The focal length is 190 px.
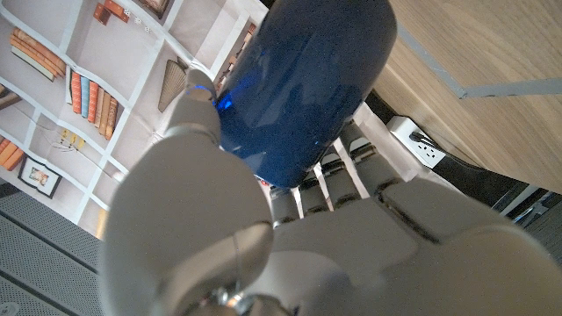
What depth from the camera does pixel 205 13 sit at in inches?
17.44

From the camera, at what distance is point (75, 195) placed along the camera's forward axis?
0.595m

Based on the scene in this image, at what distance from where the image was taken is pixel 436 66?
0.861ft

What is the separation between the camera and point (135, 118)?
1.717 feet

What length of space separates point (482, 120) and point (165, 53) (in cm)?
64.2

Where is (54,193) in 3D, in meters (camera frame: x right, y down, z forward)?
(-0.700, 0.073, 0.598)

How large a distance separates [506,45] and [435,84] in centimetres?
12.4

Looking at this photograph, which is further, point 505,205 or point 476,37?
point 505,205

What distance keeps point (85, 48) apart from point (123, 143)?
0.723 ft

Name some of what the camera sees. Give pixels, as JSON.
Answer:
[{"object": "blue cup", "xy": [302, 83]}]

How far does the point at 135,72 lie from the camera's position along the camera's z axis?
49.7cm

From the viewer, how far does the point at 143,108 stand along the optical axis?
0.516 meters

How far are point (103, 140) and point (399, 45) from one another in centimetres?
72.8

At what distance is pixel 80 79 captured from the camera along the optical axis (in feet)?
1.646

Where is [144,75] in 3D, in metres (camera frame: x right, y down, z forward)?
(-0.351, -0.216, 0.497)

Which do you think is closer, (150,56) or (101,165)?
(150,56)

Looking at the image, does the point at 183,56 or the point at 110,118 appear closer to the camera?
the point at 183,56

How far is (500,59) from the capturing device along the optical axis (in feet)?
0.624
